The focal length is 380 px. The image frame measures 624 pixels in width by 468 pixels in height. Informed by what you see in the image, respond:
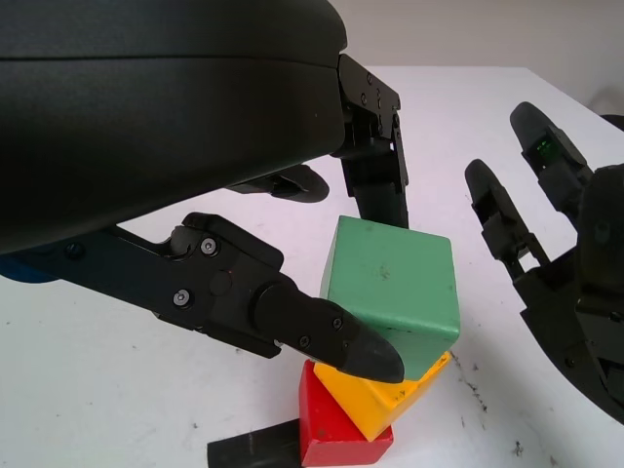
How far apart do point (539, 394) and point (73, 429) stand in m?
0.335

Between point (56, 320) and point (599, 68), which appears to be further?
point (599, 68)

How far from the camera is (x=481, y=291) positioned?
14.21 inches

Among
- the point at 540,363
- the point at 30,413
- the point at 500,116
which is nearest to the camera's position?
the point at 30,413

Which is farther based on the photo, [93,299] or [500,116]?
[500,116]

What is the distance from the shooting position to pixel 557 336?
0.839 ft

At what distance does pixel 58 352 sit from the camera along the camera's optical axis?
0.851ft

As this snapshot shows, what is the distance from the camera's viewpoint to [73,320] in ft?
0.903

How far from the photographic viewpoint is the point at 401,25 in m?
0.603

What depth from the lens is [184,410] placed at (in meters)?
0.249

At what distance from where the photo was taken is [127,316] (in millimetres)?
283

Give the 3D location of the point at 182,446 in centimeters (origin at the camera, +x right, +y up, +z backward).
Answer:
(-8.0, -13.4, -23.6)

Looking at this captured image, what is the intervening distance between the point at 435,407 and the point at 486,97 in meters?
0.551

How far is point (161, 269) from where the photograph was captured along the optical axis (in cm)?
8.0

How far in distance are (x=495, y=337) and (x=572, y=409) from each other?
0.240 feet

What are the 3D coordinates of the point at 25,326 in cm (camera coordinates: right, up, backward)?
(-20.1, -6.7, -26.7)

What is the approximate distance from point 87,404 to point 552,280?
322 millimetres

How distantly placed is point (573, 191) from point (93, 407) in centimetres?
33.8

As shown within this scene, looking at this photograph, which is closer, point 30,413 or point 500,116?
point 30,413

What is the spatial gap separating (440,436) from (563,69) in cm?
81.2

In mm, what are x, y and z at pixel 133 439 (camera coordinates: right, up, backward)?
(-110, -128, -234)

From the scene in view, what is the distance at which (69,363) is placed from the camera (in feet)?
0.840

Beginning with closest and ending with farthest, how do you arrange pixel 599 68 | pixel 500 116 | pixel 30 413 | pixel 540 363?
1. pixel 30 413
2. pixel 540 363
3. pixel 500 116
4. pixel 599 68
